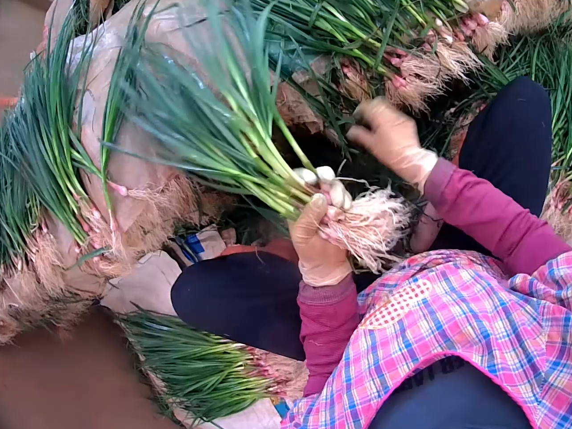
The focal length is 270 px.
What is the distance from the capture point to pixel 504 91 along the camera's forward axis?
1.117ft

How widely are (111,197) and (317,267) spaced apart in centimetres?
39.4

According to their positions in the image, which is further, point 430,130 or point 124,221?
point 430,130

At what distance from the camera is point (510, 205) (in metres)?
0.288

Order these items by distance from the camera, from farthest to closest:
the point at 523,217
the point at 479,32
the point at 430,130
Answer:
the point at 430,130 → the point at 479,32 → the point at 523,217

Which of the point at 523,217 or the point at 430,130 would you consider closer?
the point at 523,217

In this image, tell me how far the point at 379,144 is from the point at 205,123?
0.861 ft

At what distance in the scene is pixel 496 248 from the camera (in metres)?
0.311

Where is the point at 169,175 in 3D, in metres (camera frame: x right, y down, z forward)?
(-0.226, -0.071, 0.490)

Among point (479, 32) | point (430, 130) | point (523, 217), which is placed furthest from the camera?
point (430, 130)

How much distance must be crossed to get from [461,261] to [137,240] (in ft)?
1.956

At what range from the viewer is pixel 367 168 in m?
0.630

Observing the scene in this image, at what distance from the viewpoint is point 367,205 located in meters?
0.322

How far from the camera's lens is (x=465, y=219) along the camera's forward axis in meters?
0.336

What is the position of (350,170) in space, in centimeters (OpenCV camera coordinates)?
(15.6, -10.6, 64.1)

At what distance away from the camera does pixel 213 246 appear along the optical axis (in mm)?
688

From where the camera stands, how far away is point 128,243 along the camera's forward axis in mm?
496

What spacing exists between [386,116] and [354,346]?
337 millimetres

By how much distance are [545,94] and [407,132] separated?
310 millimetres

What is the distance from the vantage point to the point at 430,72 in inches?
16.26

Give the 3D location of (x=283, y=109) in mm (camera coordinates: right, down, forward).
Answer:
(-7, -191, 474)

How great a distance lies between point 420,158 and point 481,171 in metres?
0.137
